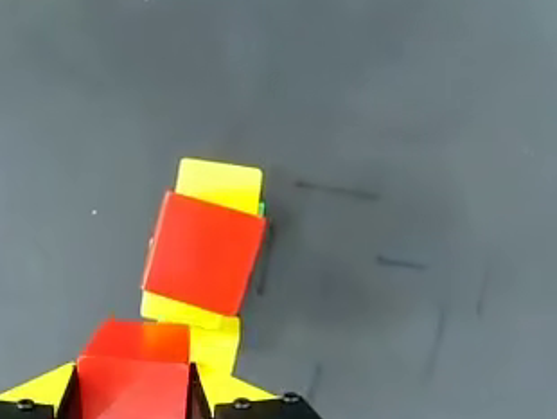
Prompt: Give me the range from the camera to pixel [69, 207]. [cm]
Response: 21.3 centimetres

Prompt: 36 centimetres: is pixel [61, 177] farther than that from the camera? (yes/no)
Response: no

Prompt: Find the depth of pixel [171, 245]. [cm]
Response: 10.4 centimetres

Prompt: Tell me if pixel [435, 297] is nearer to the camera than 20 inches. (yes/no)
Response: yes

